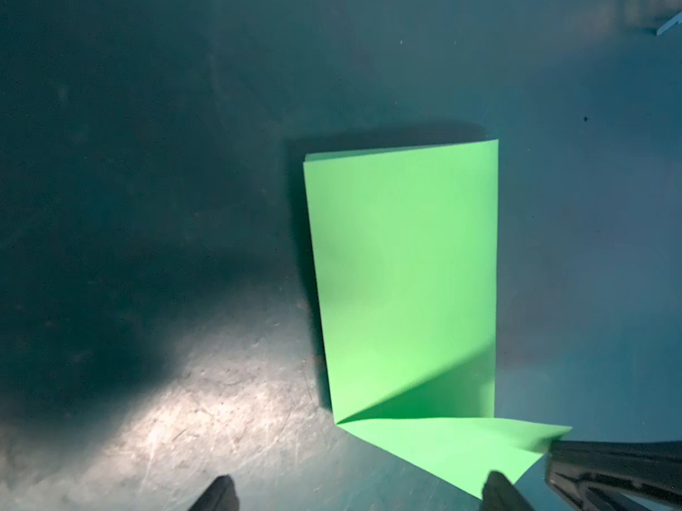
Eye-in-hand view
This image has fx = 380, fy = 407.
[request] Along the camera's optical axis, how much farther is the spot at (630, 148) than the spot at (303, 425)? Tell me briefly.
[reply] It's 9.5 cm deeper.
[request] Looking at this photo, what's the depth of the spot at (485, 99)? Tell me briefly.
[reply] Depth: 17.1 cm.
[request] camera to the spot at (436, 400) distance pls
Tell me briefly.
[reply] Approximately 18.6 cm.
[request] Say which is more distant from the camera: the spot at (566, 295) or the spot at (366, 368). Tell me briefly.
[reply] The spot at (566, 295), by depth.
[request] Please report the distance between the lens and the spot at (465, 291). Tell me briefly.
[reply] 18.4 cm from the camera.
